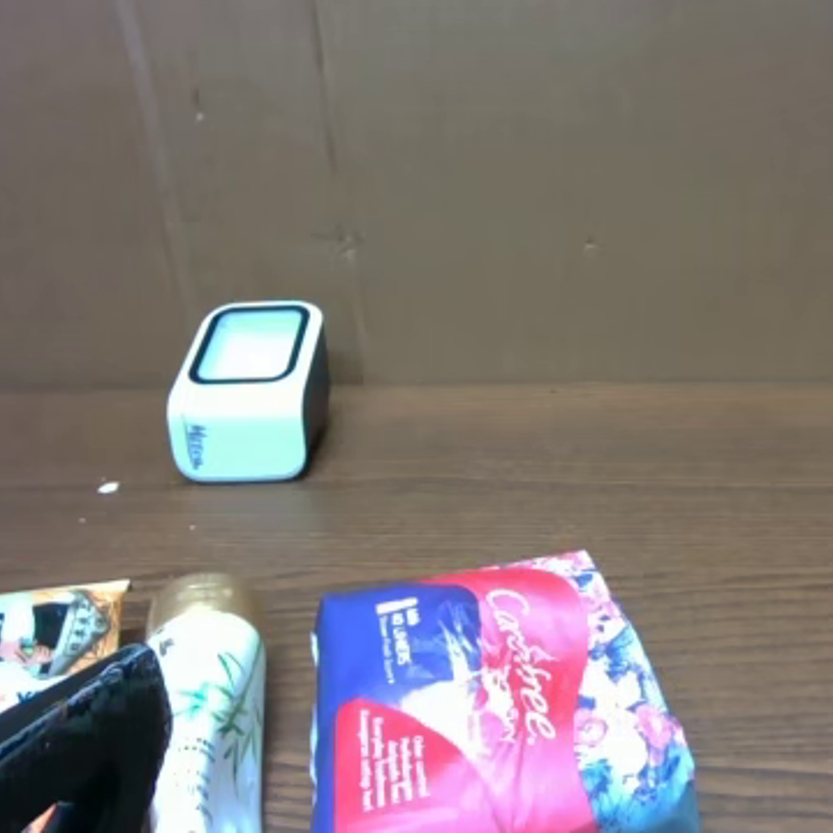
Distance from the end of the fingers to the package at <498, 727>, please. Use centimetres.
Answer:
16.2 centimetres.
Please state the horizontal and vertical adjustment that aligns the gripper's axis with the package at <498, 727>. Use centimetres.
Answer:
0.9 centimetres to the left, then 12.2 centimetres down.
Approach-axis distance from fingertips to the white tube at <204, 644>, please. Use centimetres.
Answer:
15.4 centimetres.
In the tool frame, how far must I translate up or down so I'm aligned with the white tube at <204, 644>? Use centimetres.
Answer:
13.1 centimetres down.
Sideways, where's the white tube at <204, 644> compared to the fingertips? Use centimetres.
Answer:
12.5 centimetres to the left.
